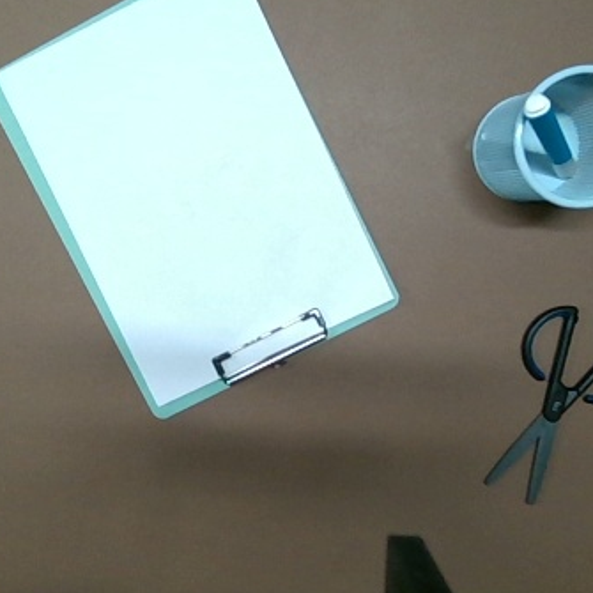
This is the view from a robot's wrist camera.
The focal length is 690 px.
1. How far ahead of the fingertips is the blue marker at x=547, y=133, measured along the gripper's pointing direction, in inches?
11.9 inches
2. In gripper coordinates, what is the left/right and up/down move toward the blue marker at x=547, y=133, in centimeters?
22.0 centimeters to the right, then 13.7 centimeters up
